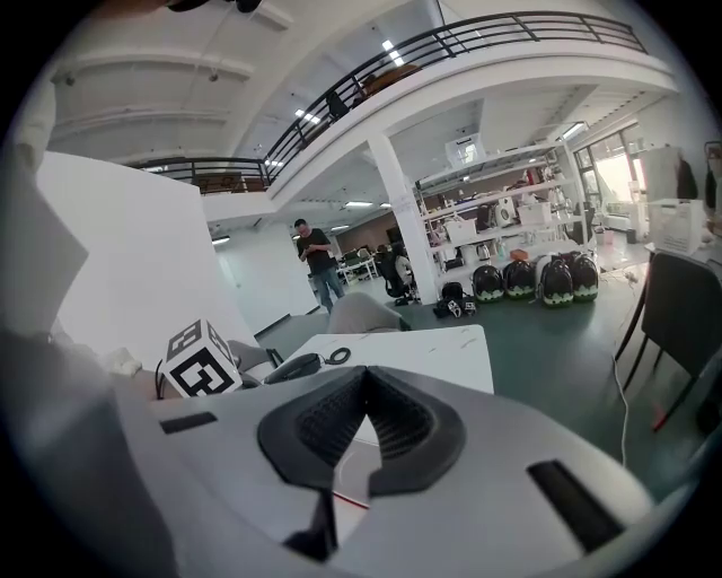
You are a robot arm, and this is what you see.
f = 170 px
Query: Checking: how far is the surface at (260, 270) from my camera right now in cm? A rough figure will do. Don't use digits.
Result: three hundred eighty-eight centimetres
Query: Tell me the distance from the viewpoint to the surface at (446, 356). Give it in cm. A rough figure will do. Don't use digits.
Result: thirty-nine centimetres
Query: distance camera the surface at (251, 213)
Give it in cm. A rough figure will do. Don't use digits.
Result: two hundred seventy-four centimetres
